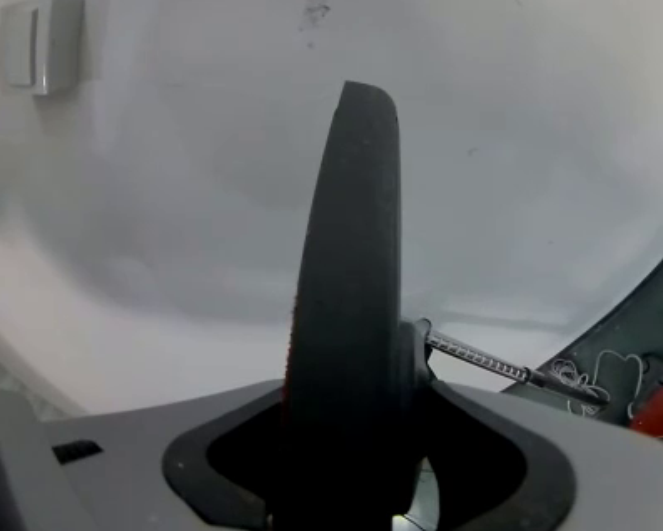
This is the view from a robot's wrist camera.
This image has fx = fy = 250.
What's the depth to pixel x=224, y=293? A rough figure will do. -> 373 mm
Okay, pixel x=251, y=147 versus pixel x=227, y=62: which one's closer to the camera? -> pixel x=227, y=62
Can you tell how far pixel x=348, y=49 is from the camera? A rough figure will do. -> 168 mm
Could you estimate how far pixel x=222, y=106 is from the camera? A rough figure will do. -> 201 mm
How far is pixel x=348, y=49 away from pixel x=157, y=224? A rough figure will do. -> 283 mm
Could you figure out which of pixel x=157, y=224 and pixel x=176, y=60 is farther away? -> pixel x=157, y=224
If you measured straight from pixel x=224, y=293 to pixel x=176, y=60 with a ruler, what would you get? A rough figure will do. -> 296 mm
